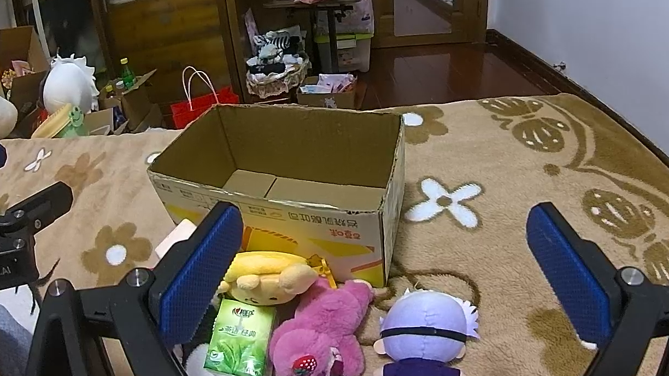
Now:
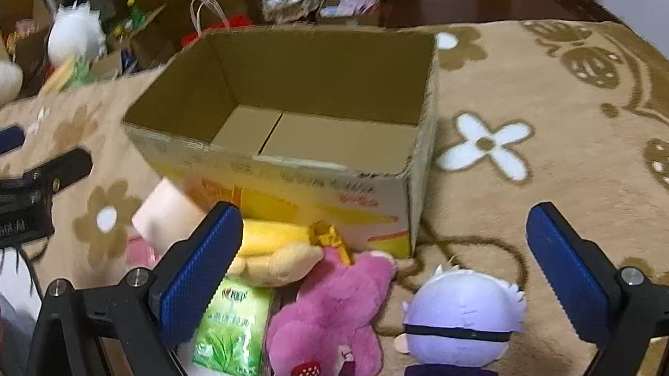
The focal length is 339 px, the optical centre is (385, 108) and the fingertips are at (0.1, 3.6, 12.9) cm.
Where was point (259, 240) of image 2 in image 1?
[270, 261]
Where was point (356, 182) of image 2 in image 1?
[344, 218]
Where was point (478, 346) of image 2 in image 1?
[440, 342]
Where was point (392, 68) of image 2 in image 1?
[367, 142]
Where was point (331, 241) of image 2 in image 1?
[322, 272]
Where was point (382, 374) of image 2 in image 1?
[365, 375]
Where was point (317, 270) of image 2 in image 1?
[311, 292]
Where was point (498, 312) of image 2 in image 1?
[454, 317]
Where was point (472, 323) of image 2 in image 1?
[433, 323]
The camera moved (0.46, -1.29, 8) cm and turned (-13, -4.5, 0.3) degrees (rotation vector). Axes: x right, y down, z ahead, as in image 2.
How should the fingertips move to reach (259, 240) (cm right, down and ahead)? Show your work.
In image 1: (270, 261)
Lens distortion: too large to triangulate
Depth ≈ 17.7 cm
Right of the camera ≈ -7.4 cm
Down from the camera ≈ 7.7 cm
From the fingertips = (right, down, depth) - fingertips = (-7.4, 7.7, 17.7) - (0.1, 3.6, 12.9) = (-7.5, 4.1, 4.8) cm
Would closing now pinch that exact spot? no
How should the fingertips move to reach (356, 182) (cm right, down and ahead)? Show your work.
In image 1: (344, 218)
Lens distortion: too large to triangulate
Depth ≈ 17.2 cm
Right of the camera = (x - centre x) × depth / focal length = (356 - 385) × 17.2 / 339 = -1.5 cm
Down from the camera = (y - centre y) × depth / focal length = (182 - 108) × 17.2 / 339 = 3.8 cm
From the fingertips = (right, down, depth) - fingertips = (-1.5, 3.8, 17.2) - (0.1, 3.6, 12.9) = (-1.6, 0.2, 4.3) cm
Would closing now pinch that exact spot? no
